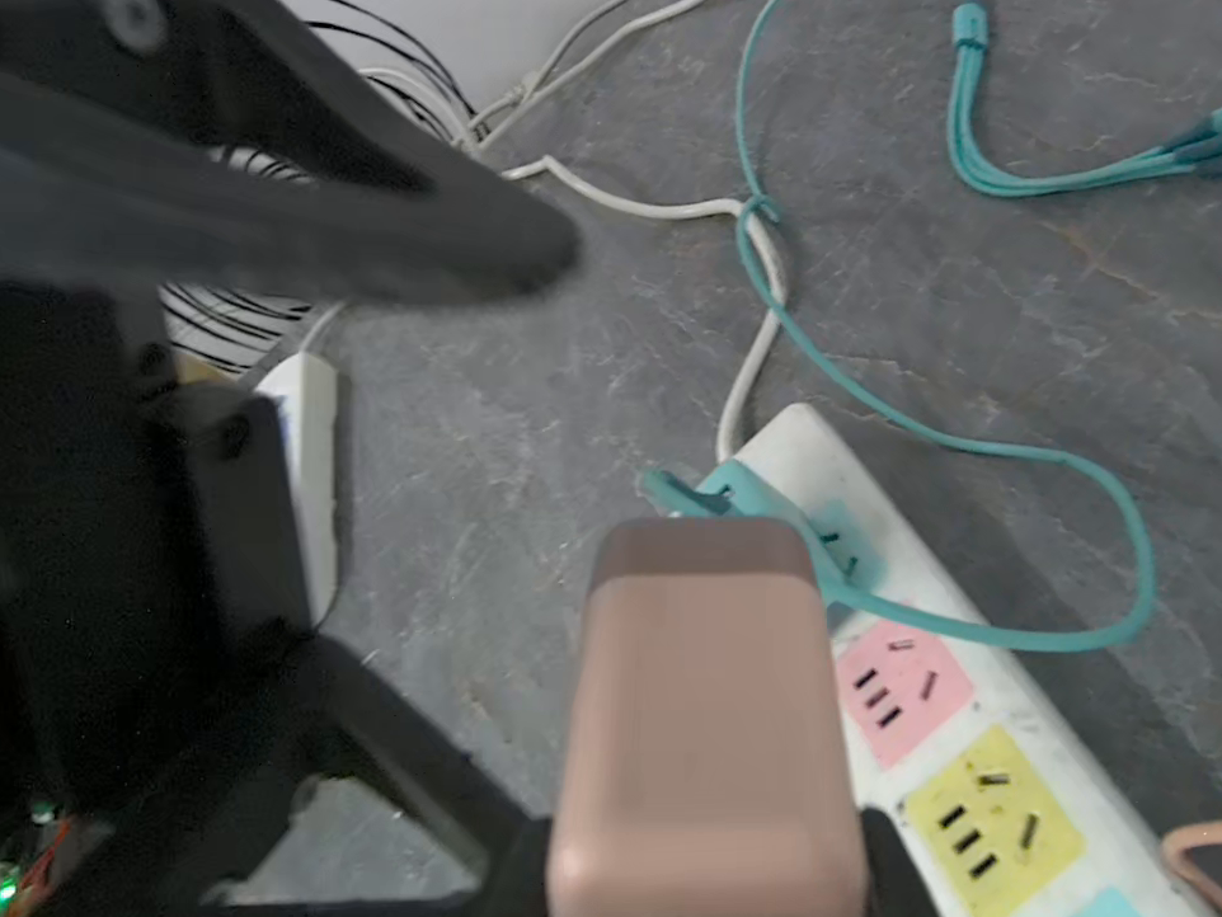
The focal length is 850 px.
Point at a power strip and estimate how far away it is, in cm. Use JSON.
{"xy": [999, 775], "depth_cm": 22.2}
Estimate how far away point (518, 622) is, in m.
0.384
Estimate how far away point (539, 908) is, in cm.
7.7
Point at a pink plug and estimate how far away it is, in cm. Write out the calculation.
Location: (706, 734)
Opposite edges: (553, 827), (861, 827)
Size in pixels = 861 − 553 = 308 px
Physical size ≈ 2.5 cm
Distance from the camera = focal length × physical size / size in pixels = 850 × 2.5 / 308 = 6.9 cm
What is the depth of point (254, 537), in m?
0.150
